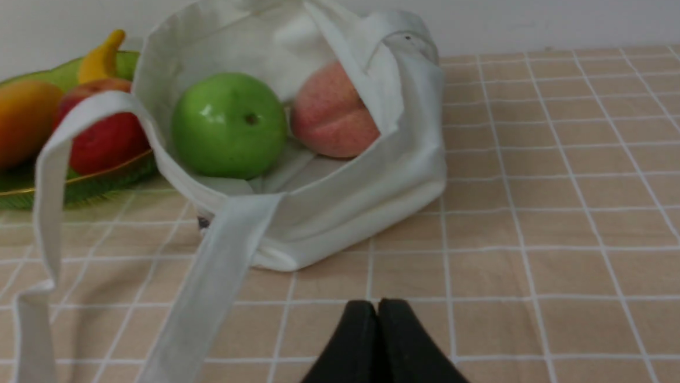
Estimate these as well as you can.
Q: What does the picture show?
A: A white bag lies open on a tiled surface with a green apple and a peach-like fruit inside, beside a green dish of fruit.
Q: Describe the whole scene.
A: An open white bag with a strap sits on a beige tiled surface, holding a green apple and a pinkish, peach-like fruit. To its left is a green dish with more fruit, including a red one and an orange-yellow one. The dark tips of a gripper show at the bottom edge, and a pale wall is behind.
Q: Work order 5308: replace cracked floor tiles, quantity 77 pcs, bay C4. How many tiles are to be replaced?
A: 77 pcs
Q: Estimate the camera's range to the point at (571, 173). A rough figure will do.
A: 402 millimetres
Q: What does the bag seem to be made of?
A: It seems to be made of white fabric.
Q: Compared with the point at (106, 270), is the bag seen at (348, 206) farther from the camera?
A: no
